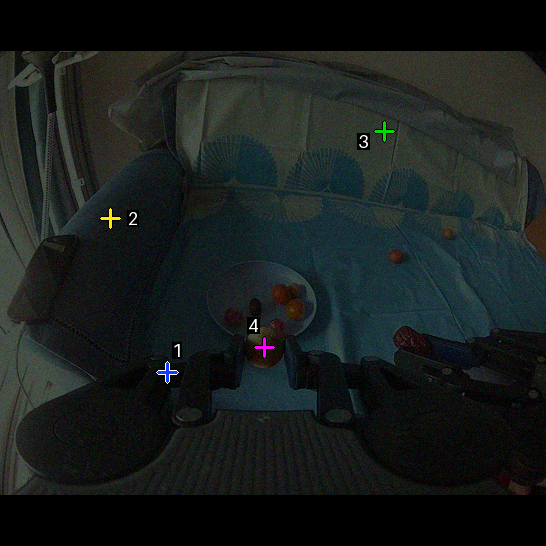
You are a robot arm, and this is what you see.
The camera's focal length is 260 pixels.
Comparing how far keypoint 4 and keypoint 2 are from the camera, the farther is keypoint 2.
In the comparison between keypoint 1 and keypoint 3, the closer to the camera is keypoint 1.
